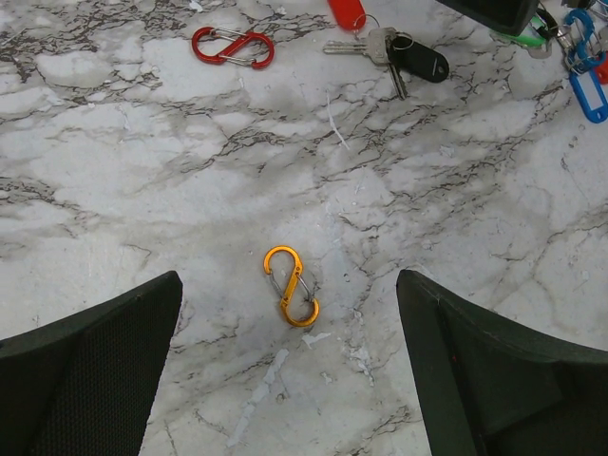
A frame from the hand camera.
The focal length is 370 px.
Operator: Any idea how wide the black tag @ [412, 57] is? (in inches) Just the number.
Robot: 0.9
